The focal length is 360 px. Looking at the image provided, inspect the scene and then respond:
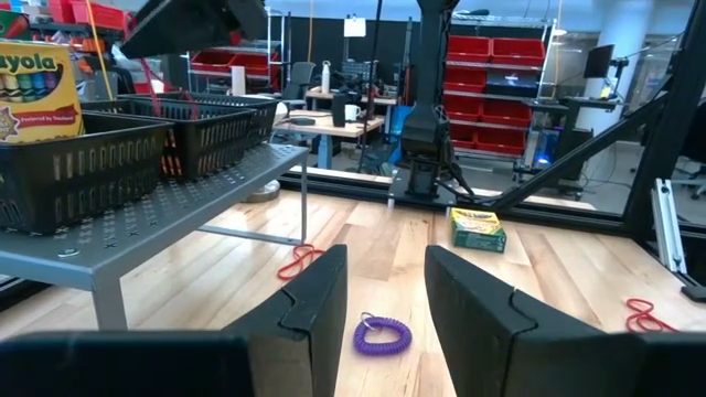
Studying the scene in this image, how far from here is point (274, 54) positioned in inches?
147.52

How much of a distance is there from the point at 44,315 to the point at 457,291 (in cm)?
41.0

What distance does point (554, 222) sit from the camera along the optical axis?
2.058 ft

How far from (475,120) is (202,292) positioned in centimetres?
386.7

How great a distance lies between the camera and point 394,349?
0.317 meters

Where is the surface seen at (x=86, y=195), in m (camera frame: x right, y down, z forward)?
(-0.158, -0.004, 0.207)

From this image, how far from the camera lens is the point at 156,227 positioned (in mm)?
214

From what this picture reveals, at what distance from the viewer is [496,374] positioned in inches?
2.51

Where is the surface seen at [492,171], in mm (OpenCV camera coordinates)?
(1403, -311, 3661)

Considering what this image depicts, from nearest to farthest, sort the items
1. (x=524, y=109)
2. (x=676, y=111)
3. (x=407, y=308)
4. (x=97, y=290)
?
(x=97, y=290)
(x=407, y=308)
(x=676, y=111)
(x=524, y=109)

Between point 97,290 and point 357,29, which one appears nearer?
point 97,290

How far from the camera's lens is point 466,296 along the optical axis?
0.075 meters

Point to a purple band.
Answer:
(384, 333)

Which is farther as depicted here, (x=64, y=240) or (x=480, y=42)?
(x=480, y=42)

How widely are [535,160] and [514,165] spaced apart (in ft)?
0.713

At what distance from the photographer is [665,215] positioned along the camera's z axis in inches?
21.25

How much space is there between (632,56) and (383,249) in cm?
427.4

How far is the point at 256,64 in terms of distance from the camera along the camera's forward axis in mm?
3679
